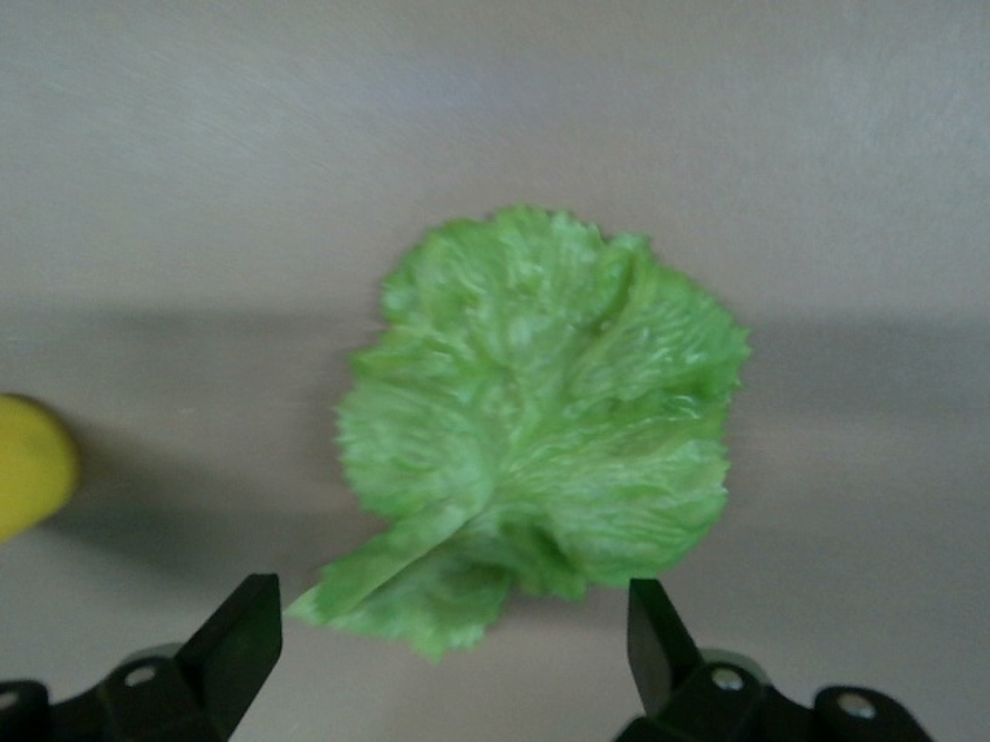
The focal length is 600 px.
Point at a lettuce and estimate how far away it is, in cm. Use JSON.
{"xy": [534, 410], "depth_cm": 18.1}
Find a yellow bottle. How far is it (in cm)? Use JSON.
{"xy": [39, 455], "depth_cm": 19.0}
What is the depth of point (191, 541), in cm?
20.7
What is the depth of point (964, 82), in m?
0.160
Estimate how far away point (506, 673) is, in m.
0.210
